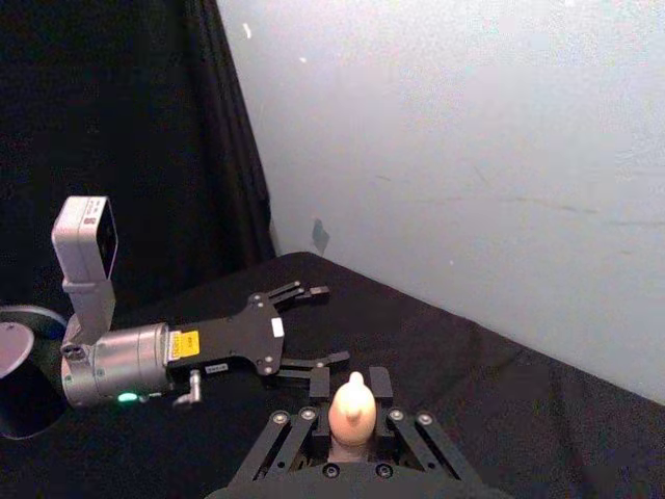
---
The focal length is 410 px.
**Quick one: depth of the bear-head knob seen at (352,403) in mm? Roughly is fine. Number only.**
129

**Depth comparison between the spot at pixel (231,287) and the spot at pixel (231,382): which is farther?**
spot at pixel (231,287)

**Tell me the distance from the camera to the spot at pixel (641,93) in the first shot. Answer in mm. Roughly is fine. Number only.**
318

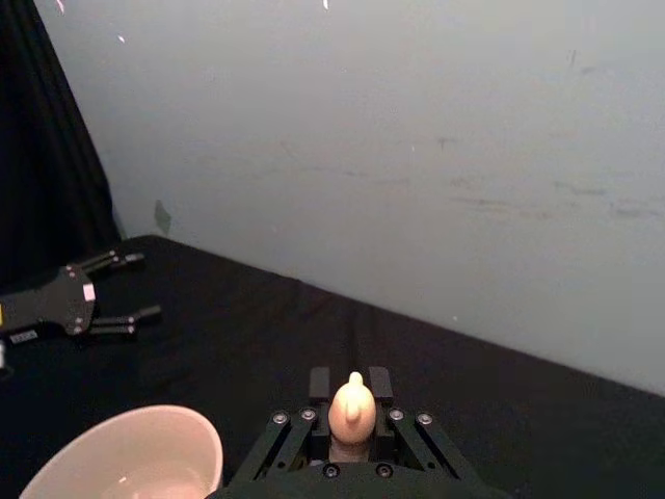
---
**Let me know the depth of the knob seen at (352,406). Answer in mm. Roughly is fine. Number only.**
130

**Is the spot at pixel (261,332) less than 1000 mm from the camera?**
Yes

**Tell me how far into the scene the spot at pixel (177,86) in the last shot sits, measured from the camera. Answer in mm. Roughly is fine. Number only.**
627

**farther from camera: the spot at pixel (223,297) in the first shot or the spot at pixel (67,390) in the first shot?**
spot at pixel (223,297) in the first shot

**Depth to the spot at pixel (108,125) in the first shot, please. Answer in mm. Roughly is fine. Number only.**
803

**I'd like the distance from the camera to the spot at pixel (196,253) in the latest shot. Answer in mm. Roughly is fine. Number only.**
761

